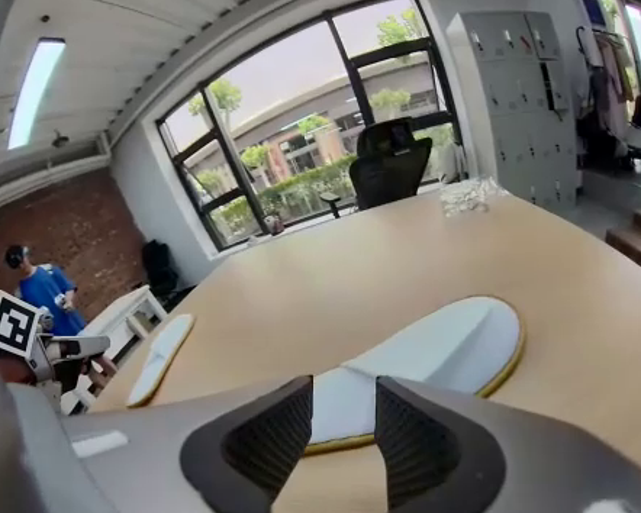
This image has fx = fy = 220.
distance from the slipper near (429, 351) to the surface at (348, 132)	2.58 m
Euclidean distance the surface at (226, 215) to the surface at (427, 76)	3.01 m
the slipper near (429, 351) z distance from camera	0.16 m
measured distance the surface at (389, 365) to the surface at (411, 149)	1.09 m
distance camera to the surface at (411, 149)	0.96 m
the surface at (342, 71) → the surface at (234, 373) length	2.73 m
excess range of the surface at (348, 132) relative to the surface at (234, 373)	2.00 m
